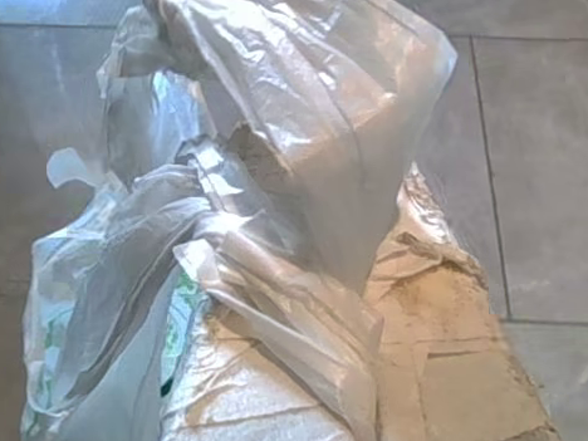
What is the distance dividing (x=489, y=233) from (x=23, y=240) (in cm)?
50.0

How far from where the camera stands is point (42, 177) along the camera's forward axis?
0.917m

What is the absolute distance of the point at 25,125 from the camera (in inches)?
37.74

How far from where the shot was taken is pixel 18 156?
93.2cm

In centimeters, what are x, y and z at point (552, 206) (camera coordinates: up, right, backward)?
(1.6, 27.9, -90.3)

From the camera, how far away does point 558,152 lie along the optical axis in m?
0.949

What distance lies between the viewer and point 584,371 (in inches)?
31.24

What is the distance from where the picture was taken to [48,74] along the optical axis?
1.008 m

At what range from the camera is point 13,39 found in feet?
3.426

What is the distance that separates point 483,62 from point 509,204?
0.224m

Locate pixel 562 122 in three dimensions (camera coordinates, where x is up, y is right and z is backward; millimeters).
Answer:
(117, 316, -975)

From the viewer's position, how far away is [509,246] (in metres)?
0.873
